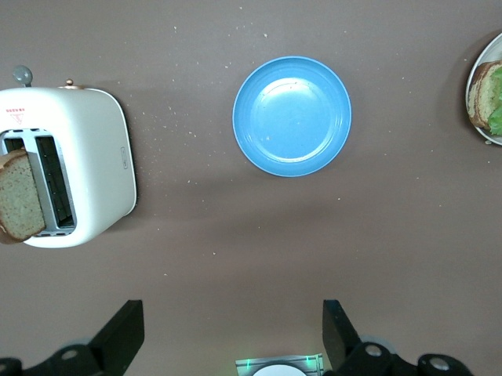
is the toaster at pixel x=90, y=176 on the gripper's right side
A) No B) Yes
A
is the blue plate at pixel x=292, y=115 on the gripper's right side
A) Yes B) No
A
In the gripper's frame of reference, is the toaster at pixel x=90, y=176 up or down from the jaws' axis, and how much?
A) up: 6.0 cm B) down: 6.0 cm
A
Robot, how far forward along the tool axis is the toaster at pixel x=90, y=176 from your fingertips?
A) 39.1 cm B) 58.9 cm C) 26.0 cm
C
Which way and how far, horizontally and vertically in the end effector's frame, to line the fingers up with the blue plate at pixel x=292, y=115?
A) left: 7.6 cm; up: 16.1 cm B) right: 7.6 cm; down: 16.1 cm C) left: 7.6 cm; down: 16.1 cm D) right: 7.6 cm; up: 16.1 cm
D
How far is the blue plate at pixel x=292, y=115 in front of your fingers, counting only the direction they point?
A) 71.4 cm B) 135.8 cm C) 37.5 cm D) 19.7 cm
C
